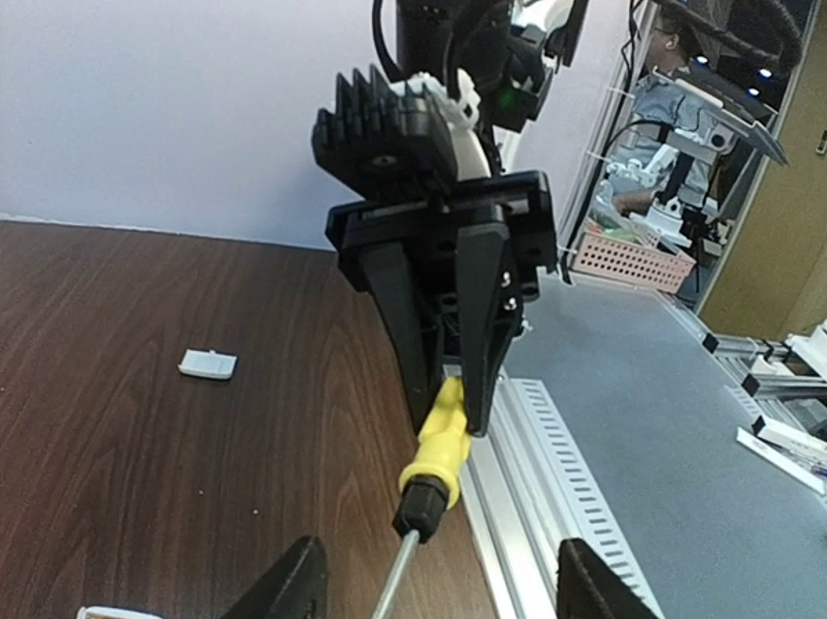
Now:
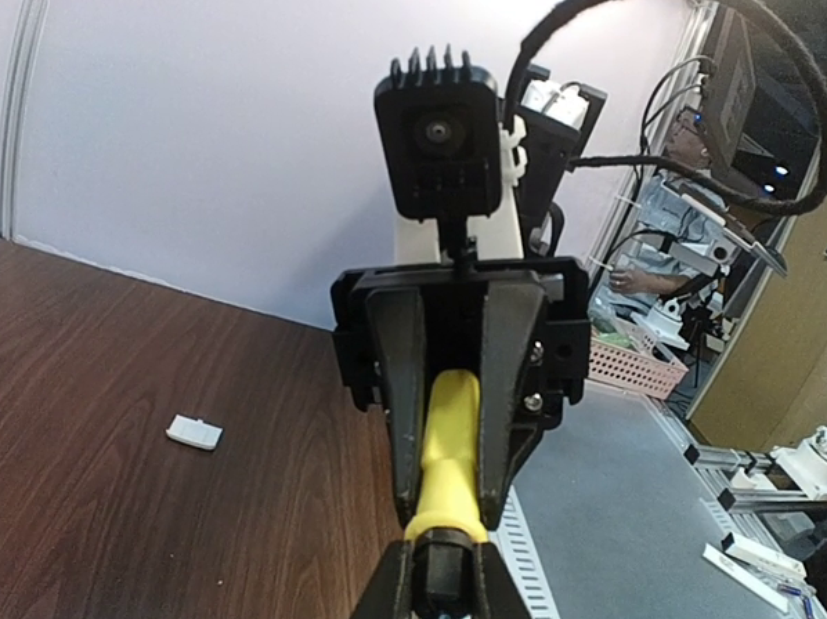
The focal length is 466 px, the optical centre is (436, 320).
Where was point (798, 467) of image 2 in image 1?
[815, 354]
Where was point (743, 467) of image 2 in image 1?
[761, 355]
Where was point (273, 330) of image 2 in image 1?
[274, 257]
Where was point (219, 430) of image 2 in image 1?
[233, 358]
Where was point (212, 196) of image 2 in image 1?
[194, 134]
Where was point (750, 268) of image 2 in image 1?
[744, 166]
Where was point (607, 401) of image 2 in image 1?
[620, 296]
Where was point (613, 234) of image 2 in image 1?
[609, 126]
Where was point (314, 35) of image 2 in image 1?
out of view
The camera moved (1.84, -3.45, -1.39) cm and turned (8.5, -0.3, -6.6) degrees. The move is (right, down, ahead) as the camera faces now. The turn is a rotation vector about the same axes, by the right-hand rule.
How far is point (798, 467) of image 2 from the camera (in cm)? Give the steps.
Same point in image 1: (815, 354)
Lens distortion: too large to triangulate
Estimated depth ≈ 68.7 cm
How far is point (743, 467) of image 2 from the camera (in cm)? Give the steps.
Same point in image 1: (761, 355)
Lens distortion: too large to triangulate
Estimated depth ≈ 69.8 cm
